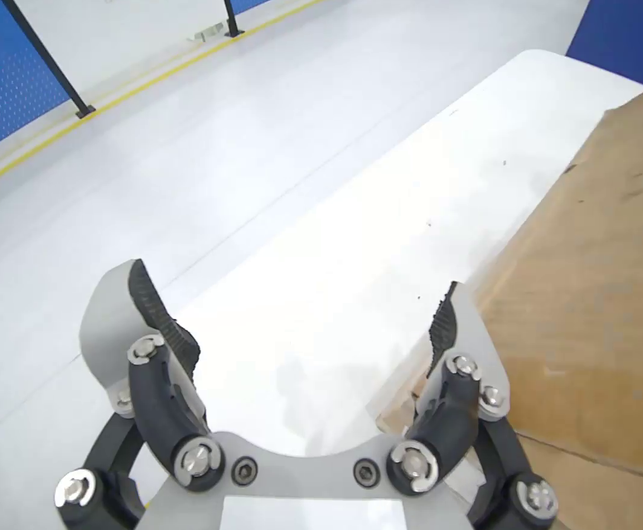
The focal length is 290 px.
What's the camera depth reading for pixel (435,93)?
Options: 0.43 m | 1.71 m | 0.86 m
1.71 m
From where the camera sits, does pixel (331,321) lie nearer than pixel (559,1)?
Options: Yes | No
Yes
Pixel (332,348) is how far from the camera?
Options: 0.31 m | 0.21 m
0.31 m
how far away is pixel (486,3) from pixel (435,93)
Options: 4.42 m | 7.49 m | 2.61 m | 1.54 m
1.54 m
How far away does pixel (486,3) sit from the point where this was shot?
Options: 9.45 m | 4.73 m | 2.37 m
2.37 m
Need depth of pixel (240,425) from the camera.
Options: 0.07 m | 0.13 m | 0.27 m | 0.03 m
0.27 m
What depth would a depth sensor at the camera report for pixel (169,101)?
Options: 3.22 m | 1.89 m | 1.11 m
1.89 m
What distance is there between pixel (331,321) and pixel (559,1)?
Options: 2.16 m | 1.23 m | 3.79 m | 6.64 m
3.79 m
